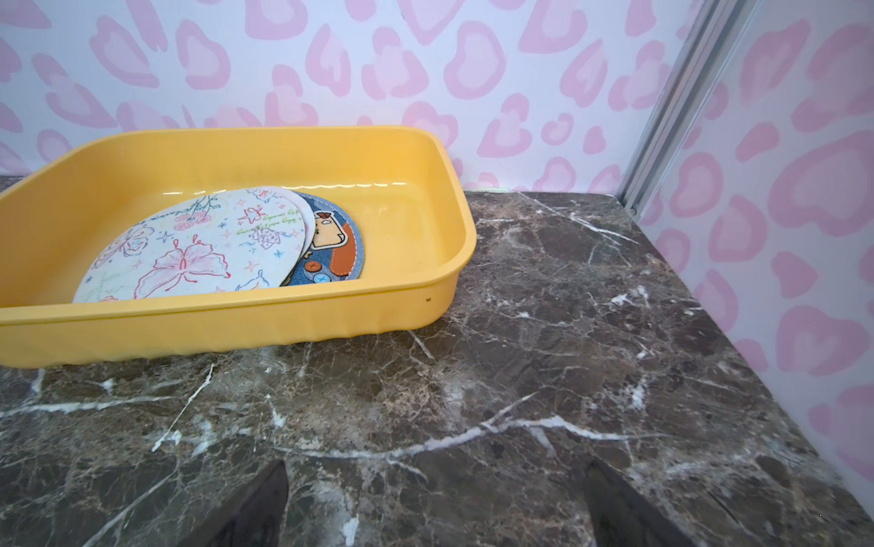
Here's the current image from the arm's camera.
To get my fingers lined up with the butterfly coaster at (199, 247), which way and how far do I move sideways (cm)? Format: JSON Use signs: + is right.
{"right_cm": -21.2}
My fingers vs the yellow box at (237, 313): how far apart, left to right (cm)? Format: JSON Count right as positive.
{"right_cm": -12.3}
How far are the pincers' tips from the blue-rimmed coaster at (334, 252) (cm)? Format: JSON
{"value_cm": 22.6}
